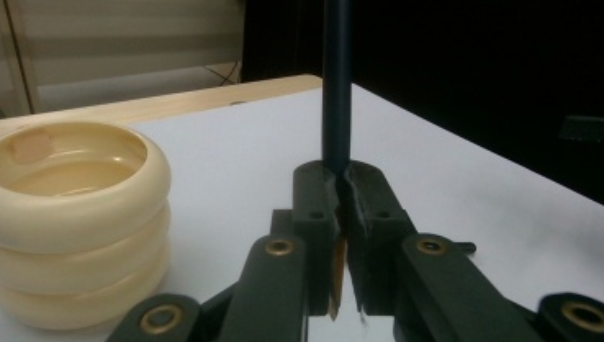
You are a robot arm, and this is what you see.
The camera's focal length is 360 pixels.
Measured from the camera, point x=23, y=339 is 8.0 in away.
Measured in 3D, the distance from point x=413, y=89 to point x=133, y=107 is 36.5 in.
Seen from the camera, point x=133, y=107 lies at a depth of 19.5 in.
Point x=413, y=89 is at a depth of 46.2 in.
Along the camera's viewing axis, point x=544, y=218 is 17.0 in out.
Looking through the camera, point x=66, y=182 is about 9.4 in away.
The range from the camera to point x=148, y=238 is 8.3 in.
Measured from the camera, point x=270, y=77 is 62.7 in away.
